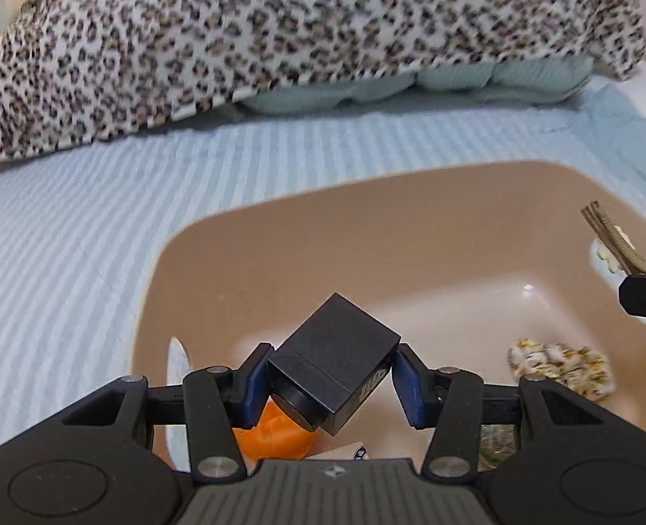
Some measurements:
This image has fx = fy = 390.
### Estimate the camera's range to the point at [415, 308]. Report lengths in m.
0.299 metres

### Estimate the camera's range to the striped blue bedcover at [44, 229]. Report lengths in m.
0.405 metres

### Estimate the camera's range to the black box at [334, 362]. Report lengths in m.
0.125 metres

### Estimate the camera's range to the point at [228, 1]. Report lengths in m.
0.459 metres

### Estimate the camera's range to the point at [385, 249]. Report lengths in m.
0.268 metres

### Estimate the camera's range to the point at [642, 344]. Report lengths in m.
0.196 metres

